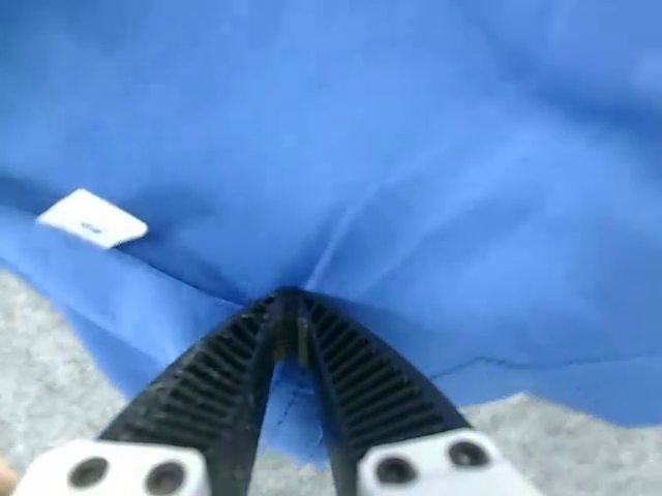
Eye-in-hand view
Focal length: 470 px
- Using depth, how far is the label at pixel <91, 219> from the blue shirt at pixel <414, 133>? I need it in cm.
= 8.8
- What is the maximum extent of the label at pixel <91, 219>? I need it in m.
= 0.023
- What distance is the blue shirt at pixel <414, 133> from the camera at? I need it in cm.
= 11.6
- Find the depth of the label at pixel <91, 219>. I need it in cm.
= 12.7
